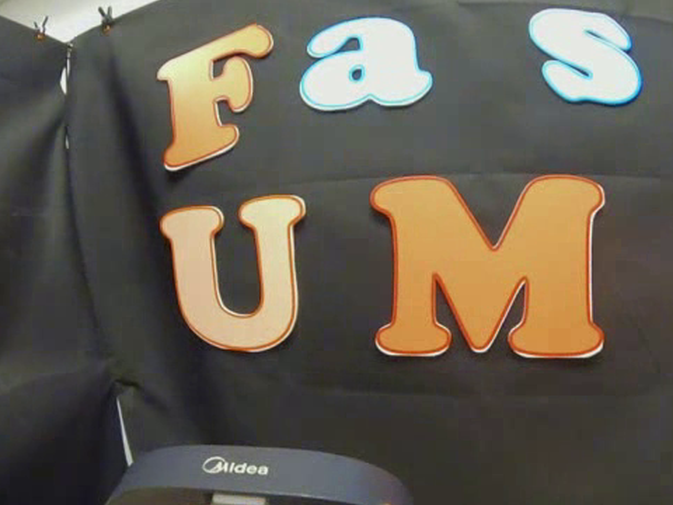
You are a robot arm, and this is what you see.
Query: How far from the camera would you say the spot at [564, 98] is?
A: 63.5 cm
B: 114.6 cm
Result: A
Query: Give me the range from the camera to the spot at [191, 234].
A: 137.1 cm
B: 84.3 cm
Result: B
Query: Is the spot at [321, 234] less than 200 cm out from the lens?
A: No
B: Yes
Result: B
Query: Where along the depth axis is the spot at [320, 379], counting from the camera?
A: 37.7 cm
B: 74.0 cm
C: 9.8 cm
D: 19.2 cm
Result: B
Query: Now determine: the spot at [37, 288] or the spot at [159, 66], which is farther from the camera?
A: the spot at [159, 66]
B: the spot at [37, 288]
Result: A
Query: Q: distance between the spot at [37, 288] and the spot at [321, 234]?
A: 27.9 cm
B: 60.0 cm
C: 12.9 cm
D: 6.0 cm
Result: B
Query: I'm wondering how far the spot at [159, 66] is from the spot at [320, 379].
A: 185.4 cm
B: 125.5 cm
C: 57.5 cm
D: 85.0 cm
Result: D
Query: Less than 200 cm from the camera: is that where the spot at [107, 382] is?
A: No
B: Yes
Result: B
